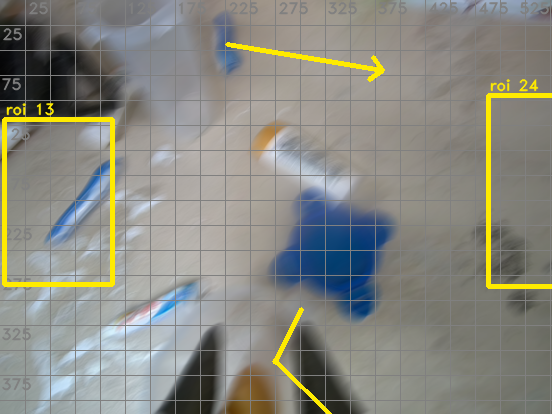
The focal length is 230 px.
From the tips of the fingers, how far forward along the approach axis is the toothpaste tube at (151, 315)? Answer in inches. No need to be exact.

approx. 4 inches

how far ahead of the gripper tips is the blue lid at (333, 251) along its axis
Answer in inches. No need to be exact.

approx. 5 inches

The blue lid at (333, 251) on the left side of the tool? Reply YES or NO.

NO

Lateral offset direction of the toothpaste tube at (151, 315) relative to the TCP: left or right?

left

